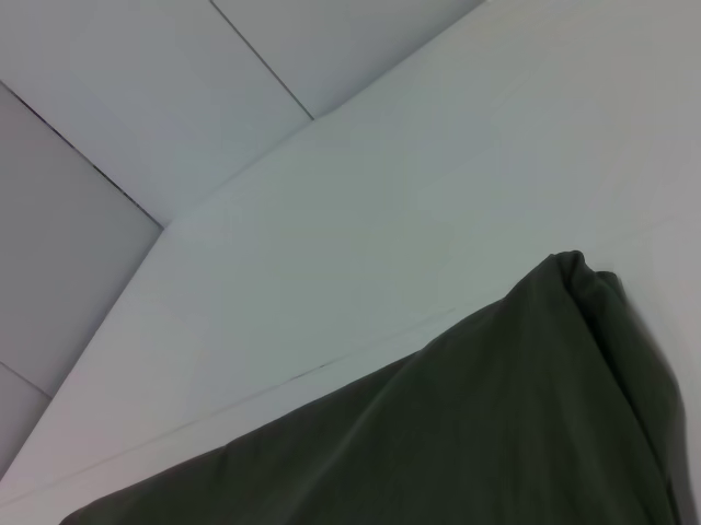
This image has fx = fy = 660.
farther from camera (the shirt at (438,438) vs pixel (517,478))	shirt at (438,438)
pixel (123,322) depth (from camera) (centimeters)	104
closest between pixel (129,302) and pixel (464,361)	pixel (464,361)
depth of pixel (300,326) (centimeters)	59
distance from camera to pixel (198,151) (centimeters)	117
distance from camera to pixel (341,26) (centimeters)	98
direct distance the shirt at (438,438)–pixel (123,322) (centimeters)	82
